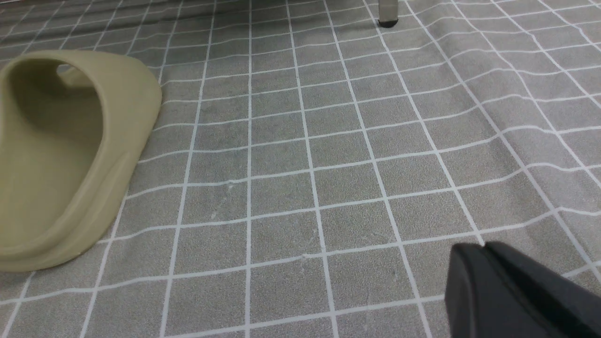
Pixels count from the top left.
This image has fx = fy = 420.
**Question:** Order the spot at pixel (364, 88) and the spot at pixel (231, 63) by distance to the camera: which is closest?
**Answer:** The spot at pixel (364, 88)

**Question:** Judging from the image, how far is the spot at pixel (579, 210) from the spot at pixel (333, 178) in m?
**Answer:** ~0.159 m

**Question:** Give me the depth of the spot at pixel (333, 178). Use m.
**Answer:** ~0.316 m

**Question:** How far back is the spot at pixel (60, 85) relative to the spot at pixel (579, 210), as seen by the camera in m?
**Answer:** ~0.096 m

